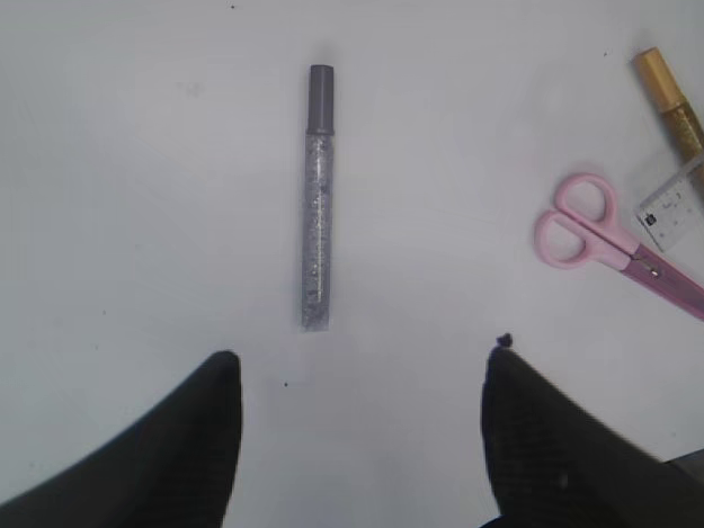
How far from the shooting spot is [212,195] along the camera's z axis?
0.878ft

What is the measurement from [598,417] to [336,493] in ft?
0.491

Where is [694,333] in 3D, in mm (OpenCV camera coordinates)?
(191, 39, 314)

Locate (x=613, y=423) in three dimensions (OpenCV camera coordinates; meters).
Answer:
(0.145, 0.089, 0.314)

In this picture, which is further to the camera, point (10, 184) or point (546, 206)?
point (546, 206)

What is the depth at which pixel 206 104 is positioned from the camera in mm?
262

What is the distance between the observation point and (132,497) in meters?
0.069

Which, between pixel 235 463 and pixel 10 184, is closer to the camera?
pixel 235 463

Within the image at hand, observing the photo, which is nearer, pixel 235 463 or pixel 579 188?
pixel 235 463

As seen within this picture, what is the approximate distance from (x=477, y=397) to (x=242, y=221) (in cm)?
15.5

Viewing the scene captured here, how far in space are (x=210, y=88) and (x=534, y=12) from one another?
166 millimetres

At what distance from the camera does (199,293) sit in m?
0.273

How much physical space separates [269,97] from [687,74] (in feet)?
0.722

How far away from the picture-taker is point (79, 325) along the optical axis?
26.8cm

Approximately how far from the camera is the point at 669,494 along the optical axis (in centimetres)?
6.9

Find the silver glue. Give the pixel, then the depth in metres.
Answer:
(319,195), 0.264 metres

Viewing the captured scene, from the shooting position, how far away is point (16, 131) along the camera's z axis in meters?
0.252

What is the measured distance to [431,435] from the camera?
300 millimetres
